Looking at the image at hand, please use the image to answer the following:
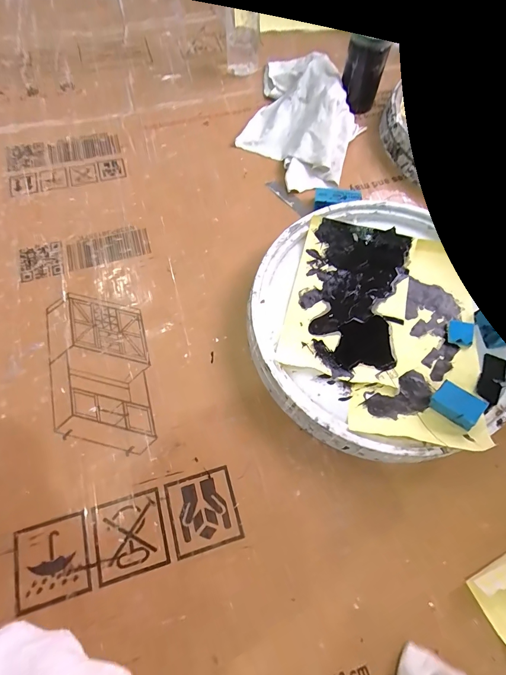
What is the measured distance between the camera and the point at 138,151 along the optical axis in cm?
46.7

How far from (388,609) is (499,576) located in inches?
3.72

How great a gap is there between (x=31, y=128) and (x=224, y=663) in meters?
0.648

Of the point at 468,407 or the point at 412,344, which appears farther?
the point at 412,344

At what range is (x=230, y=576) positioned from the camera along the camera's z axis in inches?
11.56

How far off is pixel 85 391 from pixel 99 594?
7.10 inches

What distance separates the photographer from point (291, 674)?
0.270m

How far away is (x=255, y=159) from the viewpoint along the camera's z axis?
1.543 ft

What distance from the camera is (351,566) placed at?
0.297m

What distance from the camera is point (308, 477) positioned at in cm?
32.3

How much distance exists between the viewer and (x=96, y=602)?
285mm

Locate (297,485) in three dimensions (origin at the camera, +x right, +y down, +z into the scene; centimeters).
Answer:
(4.3, 14.1, 32.0)

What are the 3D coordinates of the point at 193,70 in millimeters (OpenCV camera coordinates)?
(-98, -439, 553)

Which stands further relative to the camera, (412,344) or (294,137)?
(294,137)

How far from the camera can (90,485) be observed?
319 millimetres

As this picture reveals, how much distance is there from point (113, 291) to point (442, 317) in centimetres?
37.0

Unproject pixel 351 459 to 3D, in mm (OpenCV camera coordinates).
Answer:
(97, 121, 332)

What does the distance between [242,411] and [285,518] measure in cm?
10.5

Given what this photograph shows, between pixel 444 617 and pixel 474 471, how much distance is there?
12.6cm

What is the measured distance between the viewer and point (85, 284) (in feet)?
1.292
